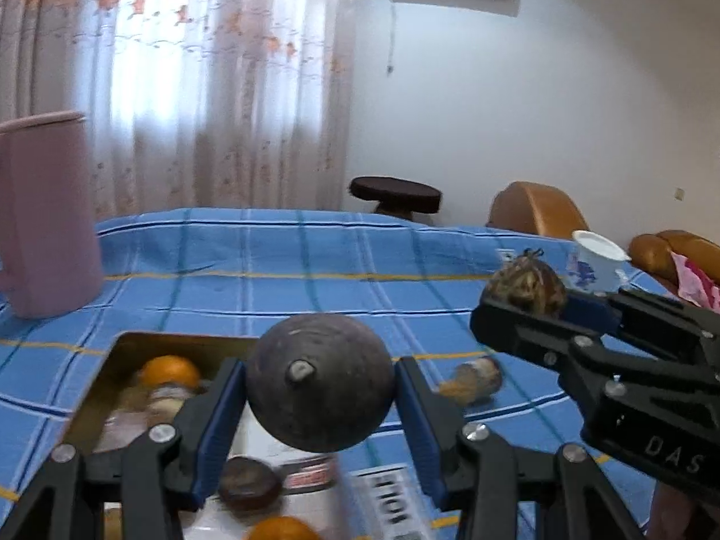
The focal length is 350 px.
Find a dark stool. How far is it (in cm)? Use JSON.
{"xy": [397, 196], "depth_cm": 203.5}
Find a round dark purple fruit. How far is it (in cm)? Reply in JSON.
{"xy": [321, 382], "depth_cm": 9.5}
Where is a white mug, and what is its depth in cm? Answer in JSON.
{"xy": [601, 258], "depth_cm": 38.2}
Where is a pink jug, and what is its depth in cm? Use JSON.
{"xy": [44, 237], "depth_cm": 27.5}
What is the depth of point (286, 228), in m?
0.454
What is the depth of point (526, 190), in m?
1.375
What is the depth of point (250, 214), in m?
0.464
